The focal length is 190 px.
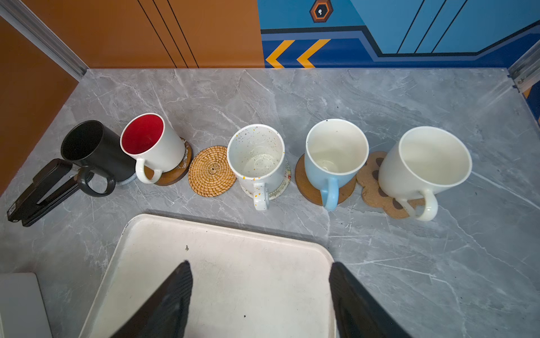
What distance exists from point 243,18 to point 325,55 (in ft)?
0.702

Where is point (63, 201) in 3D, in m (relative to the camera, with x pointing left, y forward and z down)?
(0.437, 0.414, 0.077)

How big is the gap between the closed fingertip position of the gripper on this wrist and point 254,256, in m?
0.244

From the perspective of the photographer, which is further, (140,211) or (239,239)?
(140,211)

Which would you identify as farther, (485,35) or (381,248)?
(485,35)

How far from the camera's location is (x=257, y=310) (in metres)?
0.288

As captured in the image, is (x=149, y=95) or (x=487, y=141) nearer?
(x=487, y=141)

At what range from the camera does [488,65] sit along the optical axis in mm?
439

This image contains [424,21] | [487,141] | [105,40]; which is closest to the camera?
[487,141]

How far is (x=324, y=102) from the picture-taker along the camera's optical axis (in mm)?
436

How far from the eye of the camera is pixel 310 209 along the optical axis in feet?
1.123

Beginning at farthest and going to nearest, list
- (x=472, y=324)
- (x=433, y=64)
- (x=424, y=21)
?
(x=433, y=64)
(x=424, y=21)
(x=472, y=324)

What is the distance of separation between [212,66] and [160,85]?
0.509 feet

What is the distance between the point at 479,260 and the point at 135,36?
0.841 meters

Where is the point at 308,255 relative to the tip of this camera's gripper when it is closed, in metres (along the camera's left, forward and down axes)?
(-0.075, 0.215, 0.090)

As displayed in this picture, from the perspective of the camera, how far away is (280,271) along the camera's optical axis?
1.000 feet

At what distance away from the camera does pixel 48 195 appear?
41.3 cm

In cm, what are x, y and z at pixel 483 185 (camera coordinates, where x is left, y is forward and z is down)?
(-37.5, 32.2, 3.5)

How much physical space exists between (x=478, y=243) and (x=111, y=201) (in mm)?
660

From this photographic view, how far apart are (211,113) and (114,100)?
298mm

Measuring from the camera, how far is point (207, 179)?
38.8 centimetres

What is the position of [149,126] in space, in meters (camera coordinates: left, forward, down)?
(0.224, 0.375, -0.069)

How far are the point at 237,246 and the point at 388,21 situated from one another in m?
0.520

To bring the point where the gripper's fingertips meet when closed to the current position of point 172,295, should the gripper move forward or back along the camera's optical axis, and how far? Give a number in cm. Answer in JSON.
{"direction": "back", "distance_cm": 1.9}

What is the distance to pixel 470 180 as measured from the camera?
32.8 cm

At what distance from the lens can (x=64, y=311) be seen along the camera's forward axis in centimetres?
32.4

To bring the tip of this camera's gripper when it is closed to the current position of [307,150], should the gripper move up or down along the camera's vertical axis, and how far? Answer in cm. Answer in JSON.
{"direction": "up", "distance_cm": 6.7}
